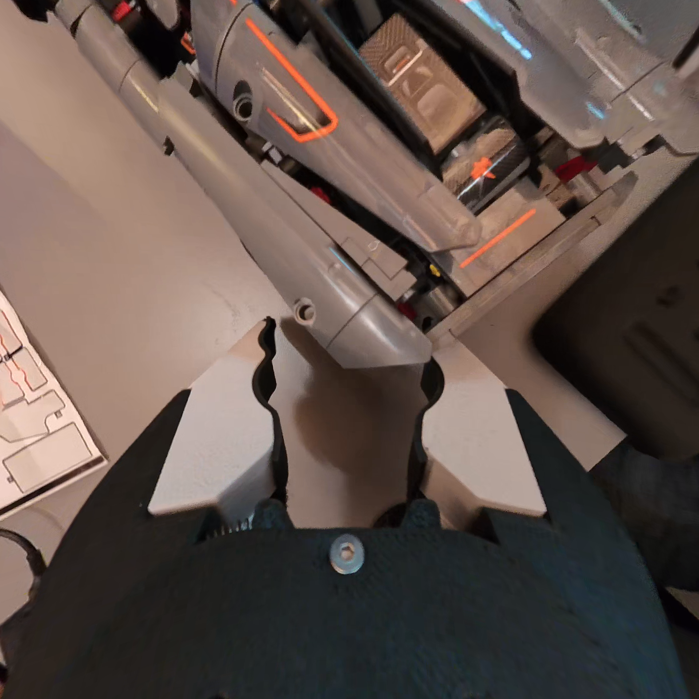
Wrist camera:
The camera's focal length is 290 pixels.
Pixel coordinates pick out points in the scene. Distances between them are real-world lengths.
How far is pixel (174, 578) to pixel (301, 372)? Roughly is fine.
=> approx. 12 centimeters
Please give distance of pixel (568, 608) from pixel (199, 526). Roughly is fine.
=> approx. 6 centimeters
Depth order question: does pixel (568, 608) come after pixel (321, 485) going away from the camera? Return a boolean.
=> false
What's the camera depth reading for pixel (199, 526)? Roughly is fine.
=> approx. 6 centimeters
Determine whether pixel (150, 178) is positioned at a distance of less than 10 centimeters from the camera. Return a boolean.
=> false
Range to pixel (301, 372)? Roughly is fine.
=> approx. 16 centimeters
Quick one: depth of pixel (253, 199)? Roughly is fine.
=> approx. 8 centimeters
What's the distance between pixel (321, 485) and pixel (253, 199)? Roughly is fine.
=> approx. 15 centimeters
